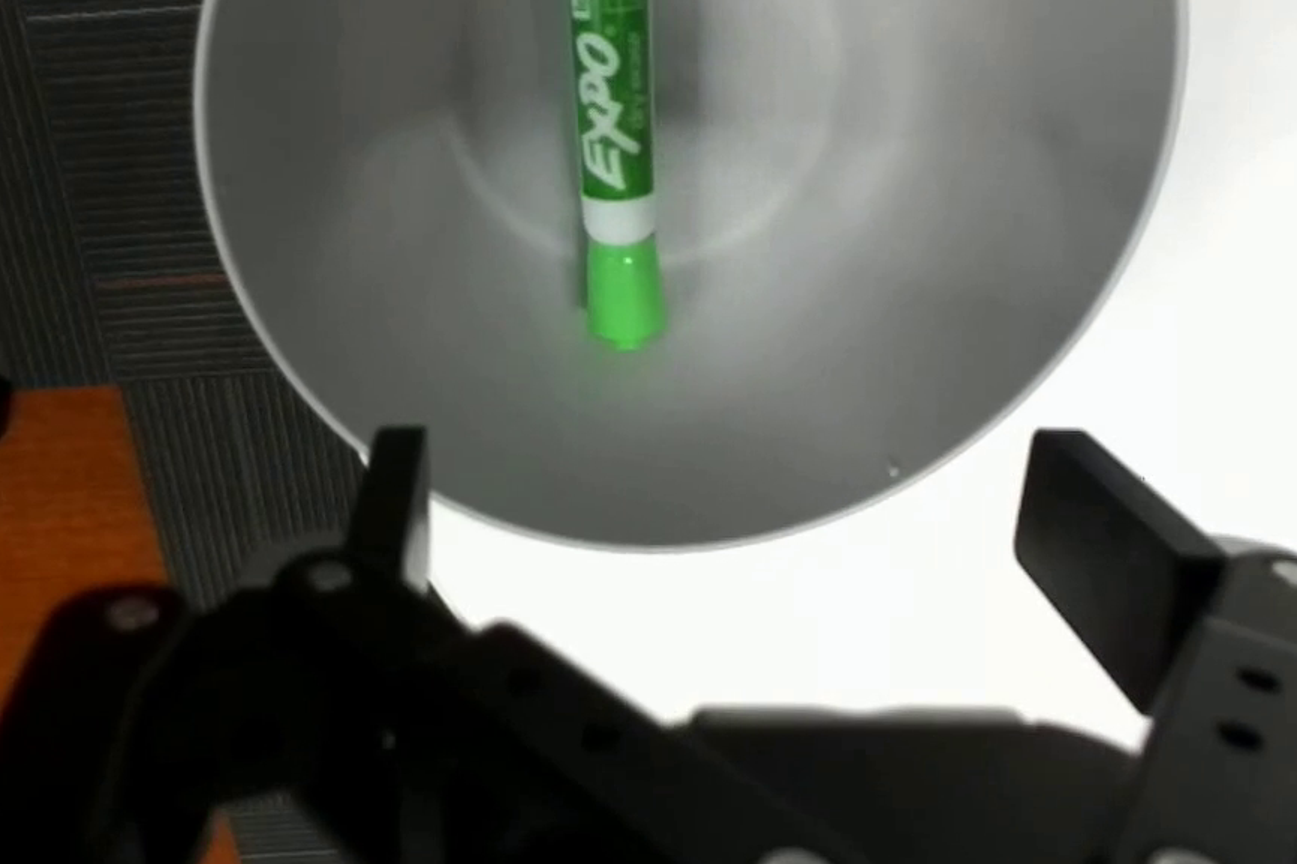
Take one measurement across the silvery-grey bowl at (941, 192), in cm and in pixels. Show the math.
Physical size ≈ 17.4 cm
Edge pixels: (199, 175), (1161, 175)
Size in pixels = 1161 − 199 = 962 px
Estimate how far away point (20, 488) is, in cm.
119.2
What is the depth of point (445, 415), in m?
0.238
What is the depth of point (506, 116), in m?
0.254
